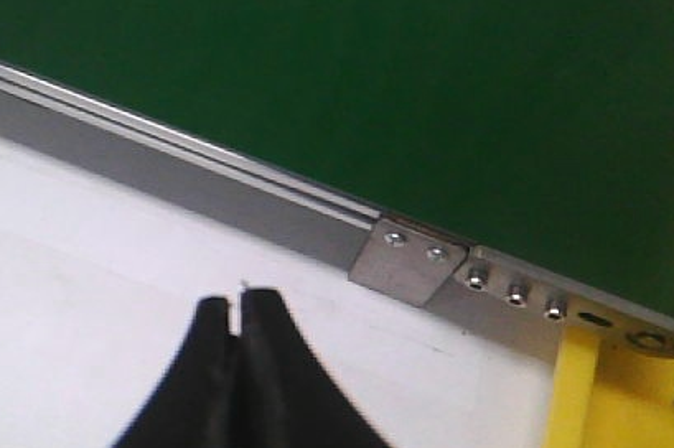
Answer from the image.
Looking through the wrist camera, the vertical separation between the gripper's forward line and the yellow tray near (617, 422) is 15.2 centimetres down.
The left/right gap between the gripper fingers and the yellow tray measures 15.0 centimetres right.
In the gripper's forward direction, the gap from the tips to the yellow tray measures 17.1 centimetres.
